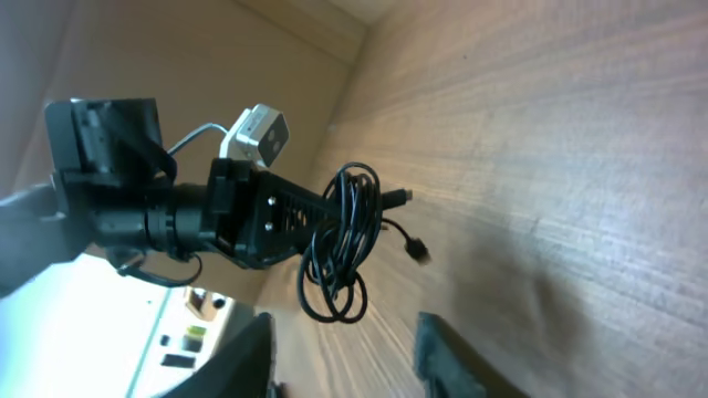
- How far to the left or right of where the gripper is pointing is the small plug at pixel (416, 249)? Give it in mm.
- Right by 66 millimetres
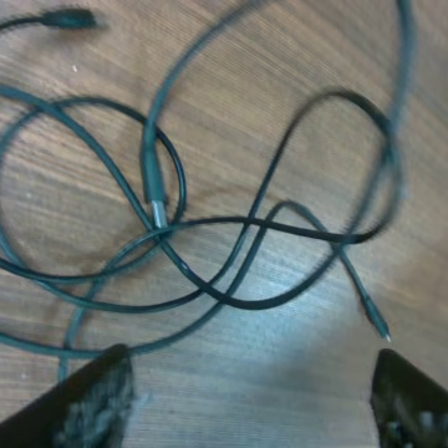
- How far to the left or right of where the gripper is pointing is the small plug at pixel (65, 23)? Give it in mm.
- Left by 85 millimetres
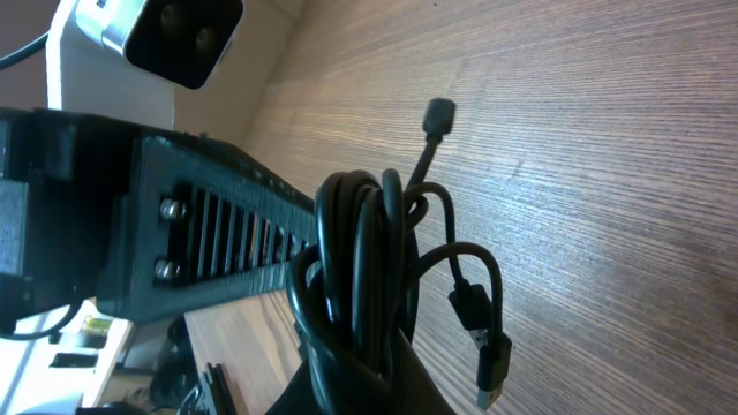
- How far to the left or right of where the gripper is pointing is the plug at pixel (496, 352)? Give it in mm.
- Right by 49 millimetres
